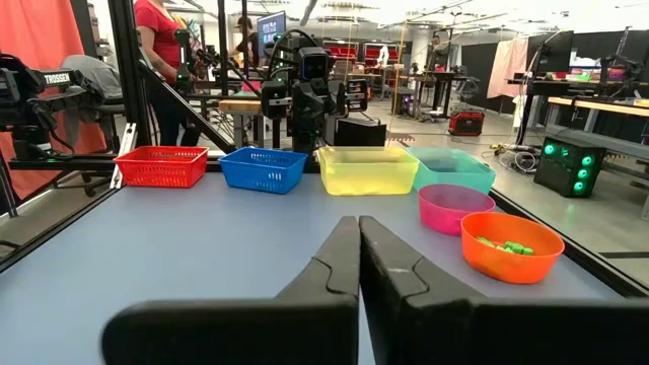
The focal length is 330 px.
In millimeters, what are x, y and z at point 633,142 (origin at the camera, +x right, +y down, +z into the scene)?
(2660, -322, 2807)

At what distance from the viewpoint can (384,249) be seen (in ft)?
0.262

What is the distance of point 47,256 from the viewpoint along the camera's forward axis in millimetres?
409

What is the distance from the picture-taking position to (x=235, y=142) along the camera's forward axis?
80.10 inches

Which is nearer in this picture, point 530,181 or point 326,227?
point 326,227

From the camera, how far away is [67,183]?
2.625m

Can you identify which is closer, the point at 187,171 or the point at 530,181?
the point at 187,171

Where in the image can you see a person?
(157, 41)

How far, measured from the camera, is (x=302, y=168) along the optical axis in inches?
27.28

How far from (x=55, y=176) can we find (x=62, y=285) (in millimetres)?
2848

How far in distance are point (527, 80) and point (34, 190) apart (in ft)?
15.274

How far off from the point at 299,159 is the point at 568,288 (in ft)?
1.627

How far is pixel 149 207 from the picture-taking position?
55.3cm

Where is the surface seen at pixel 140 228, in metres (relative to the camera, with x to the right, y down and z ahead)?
(-0.269, 0.071, 0.483)

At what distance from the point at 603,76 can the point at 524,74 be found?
2.270 feet

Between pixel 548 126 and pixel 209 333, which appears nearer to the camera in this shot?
pixel 209 333

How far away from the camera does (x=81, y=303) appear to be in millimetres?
333

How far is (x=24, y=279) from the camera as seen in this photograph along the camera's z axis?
14.40 inches
